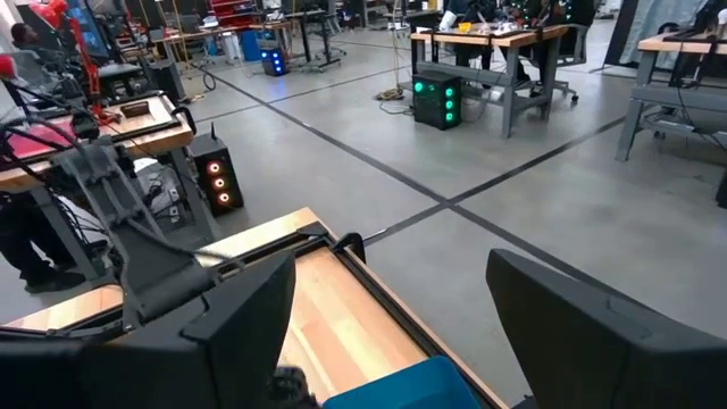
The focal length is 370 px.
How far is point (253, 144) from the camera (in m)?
3.868
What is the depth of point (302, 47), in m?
6.691
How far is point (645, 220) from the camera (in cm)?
214.5
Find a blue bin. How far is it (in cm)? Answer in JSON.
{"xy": [248, 40], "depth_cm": 654.9}
